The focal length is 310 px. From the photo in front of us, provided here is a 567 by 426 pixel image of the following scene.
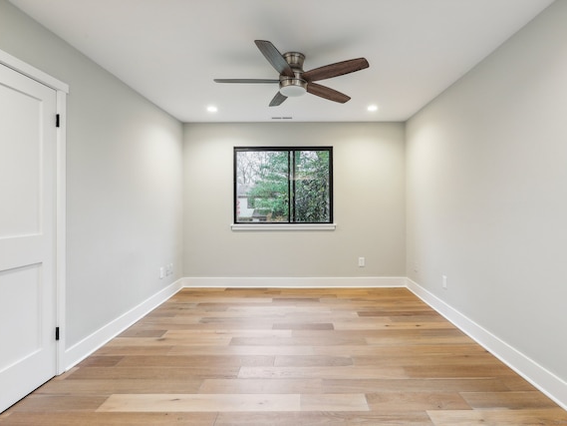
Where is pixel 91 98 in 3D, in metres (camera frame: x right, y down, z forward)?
(-1.58, -0.94, 2.55)

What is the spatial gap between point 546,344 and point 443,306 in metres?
1.35

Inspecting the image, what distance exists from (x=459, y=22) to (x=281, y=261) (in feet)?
11.1

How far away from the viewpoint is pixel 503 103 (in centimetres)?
229

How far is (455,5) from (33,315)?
328cm

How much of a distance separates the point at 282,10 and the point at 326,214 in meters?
2.96

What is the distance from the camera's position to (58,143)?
217 centimetres

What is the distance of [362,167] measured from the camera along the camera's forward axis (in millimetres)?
4421

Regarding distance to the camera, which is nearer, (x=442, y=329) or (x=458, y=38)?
(x=458, y=38)

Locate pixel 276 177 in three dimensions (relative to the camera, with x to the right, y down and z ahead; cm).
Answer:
(-10, -53, 455)

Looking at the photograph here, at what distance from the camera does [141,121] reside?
3369mm

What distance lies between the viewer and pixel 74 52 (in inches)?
93.3

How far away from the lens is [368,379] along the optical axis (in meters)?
2.06

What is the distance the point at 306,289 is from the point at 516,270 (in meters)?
2.64

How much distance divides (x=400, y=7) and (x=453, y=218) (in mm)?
2050

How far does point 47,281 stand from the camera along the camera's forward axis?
2098 mm

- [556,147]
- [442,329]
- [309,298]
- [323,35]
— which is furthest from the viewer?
[309,298]

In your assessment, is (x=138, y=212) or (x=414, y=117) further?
(x=414, y=117)

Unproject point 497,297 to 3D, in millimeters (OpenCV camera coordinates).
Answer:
(1680, 664, 2385)

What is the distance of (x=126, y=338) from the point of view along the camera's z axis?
279 centimetres

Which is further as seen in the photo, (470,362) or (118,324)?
(118,324)

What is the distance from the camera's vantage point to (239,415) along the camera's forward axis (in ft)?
5.68

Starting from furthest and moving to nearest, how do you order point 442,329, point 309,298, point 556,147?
point 309,298
point 442,329
point 556,147
